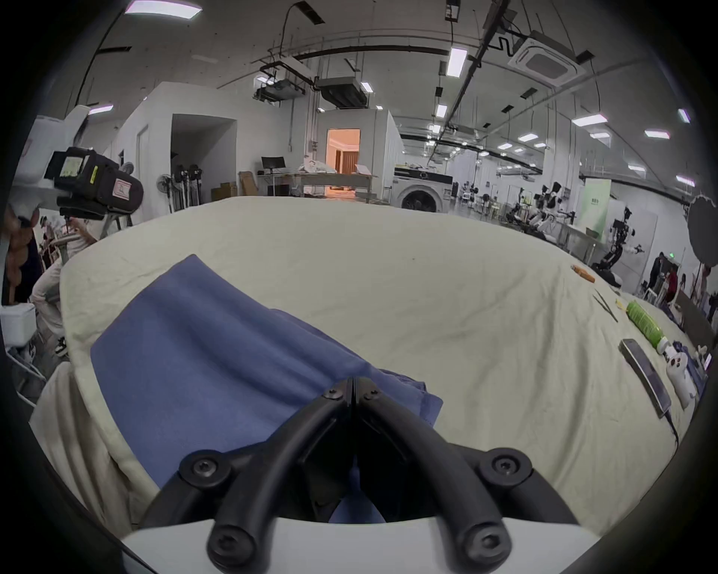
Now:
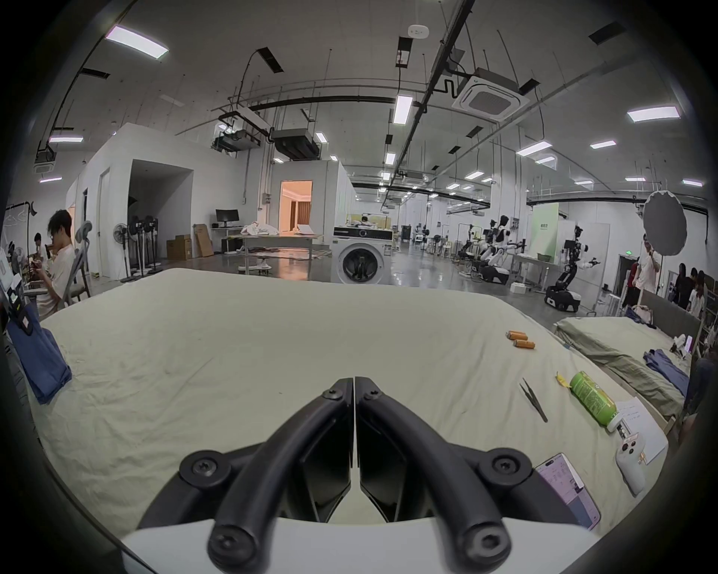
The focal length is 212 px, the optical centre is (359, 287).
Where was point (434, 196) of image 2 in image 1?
[484, 155]
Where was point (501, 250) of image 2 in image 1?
[551, 217]
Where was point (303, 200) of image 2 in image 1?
[348, 150]
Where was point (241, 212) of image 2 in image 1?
[287, 159]
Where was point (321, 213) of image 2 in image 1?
[369, 162]
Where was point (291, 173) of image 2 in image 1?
[338, 121]
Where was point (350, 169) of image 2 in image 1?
[398, 120]
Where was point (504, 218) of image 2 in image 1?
[556, 184]
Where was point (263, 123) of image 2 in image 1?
[308, 71]
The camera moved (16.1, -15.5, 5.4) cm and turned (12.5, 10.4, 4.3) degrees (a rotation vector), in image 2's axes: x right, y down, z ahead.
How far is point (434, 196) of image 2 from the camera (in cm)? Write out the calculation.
Match in image 1: (484, 155)
Lens distortion: too large to triangulate
Estimated depth ≈ 738.5 cm
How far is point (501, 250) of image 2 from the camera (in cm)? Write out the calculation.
Match in image 1: (551, 217)
Lens distortion: too large to triangulate
Estimated depth ≈ 407.6 cm
